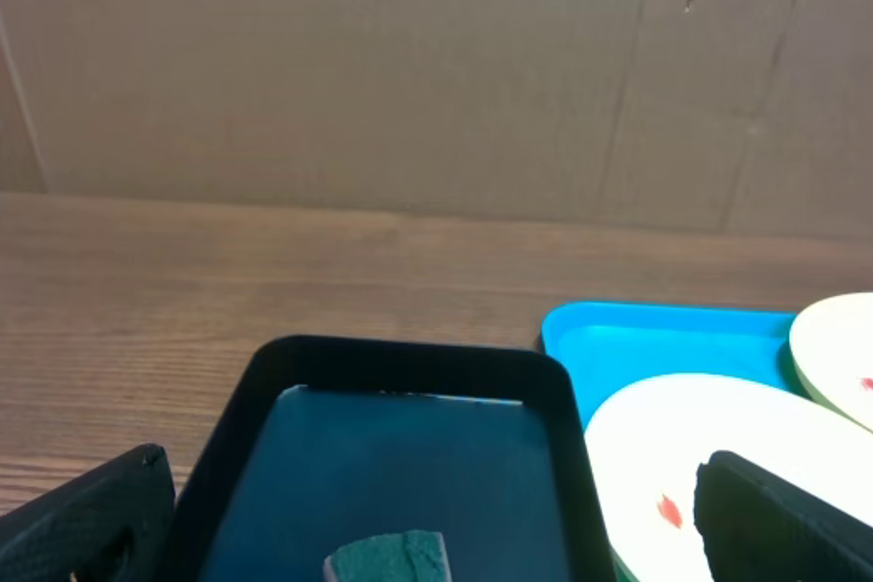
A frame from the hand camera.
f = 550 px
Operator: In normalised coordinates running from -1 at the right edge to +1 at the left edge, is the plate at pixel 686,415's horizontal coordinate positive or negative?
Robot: negative
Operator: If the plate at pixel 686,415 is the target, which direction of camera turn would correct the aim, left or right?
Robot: right
